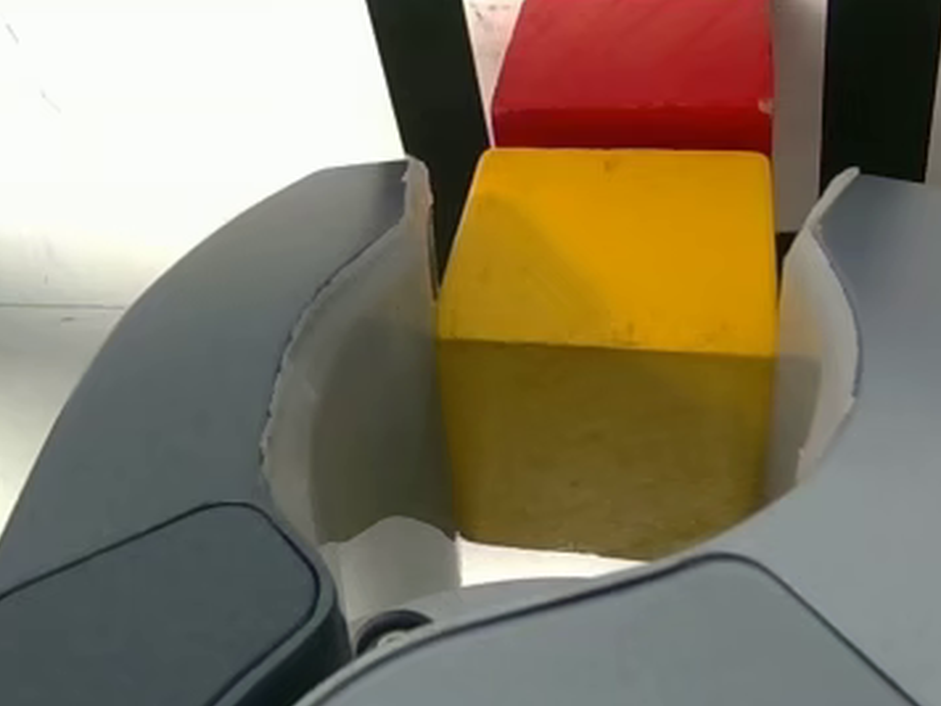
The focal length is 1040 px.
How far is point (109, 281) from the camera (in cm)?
25.5
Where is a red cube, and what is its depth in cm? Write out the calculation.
Location: (614, 62)
Edge pixels: (504, 56), (774, 65)
Size in the image = √((774 − 504)² + (65 − 56)²) = 270 px
Actual size ≈ 4.0 cm
Distance = focal length × actual size ÷ size in the image = 1040 × 4.0 ÷ 270 = 15.4 cm
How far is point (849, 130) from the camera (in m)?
0.18
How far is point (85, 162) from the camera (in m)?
0.23
